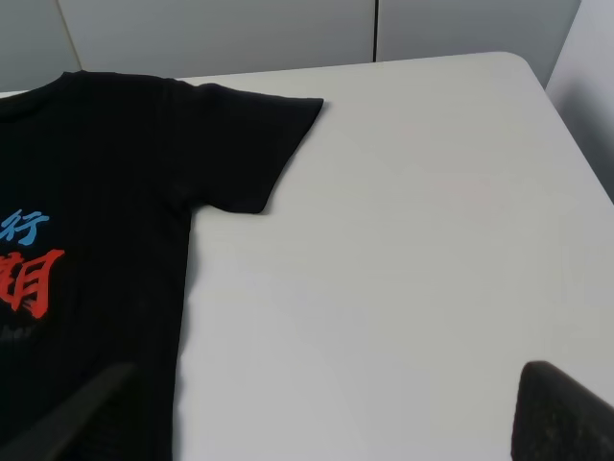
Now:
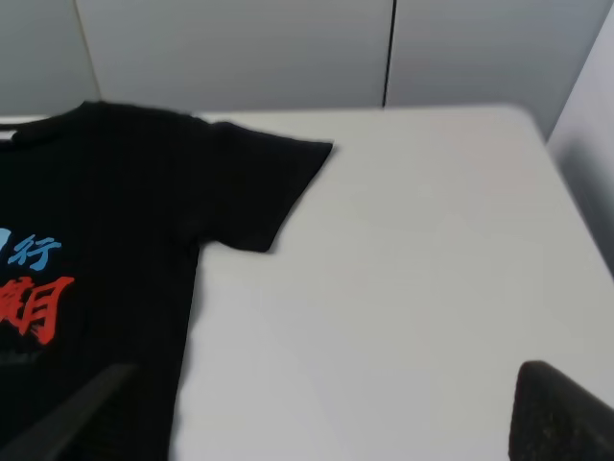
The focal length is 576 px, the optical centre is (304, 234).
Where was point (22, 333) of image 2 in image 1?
[15, 309]
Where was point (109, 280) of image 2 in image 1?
[101, 251]
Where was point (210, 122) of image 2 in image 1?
[195, 84]
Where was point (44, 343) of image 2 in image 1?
[38, 317]
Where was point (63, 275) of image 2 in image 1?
[53, 247]
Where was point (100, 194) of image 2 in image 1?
[86, 165]
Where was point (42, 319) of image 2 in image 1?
[34, 293]
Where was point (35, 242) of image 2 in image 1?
[22, 217]
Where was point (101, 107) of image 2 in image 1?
[81, 76]
